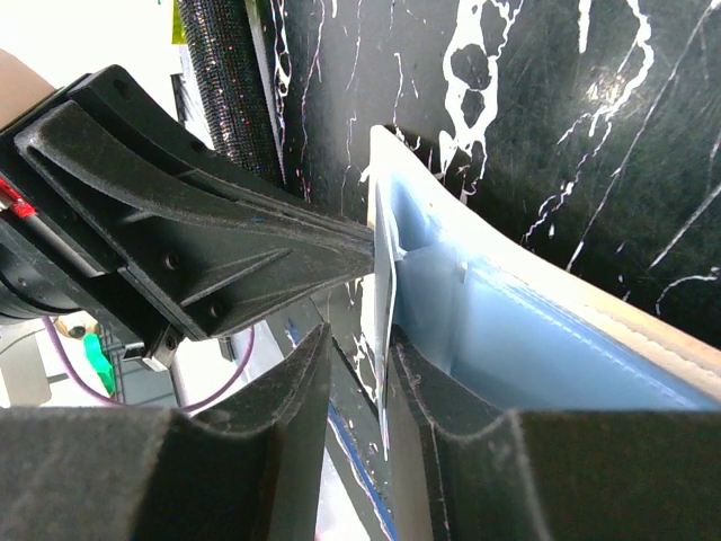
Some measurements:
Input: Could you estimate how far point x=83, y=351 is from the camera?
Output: About 2559 mm from the camera.
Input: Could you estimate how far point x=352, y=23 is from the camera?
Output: About 170 mm from the camera.
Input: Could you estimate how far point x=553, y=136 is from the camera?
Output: About 103 mm from the camera.
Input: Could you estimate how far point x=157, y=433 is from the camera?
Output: About 32 mm from the camera.
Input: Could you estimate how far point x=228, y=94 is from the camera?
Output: About 263 mm from the camera.
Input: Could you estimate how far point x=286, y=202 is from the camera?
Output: About 171 mm from the camera.
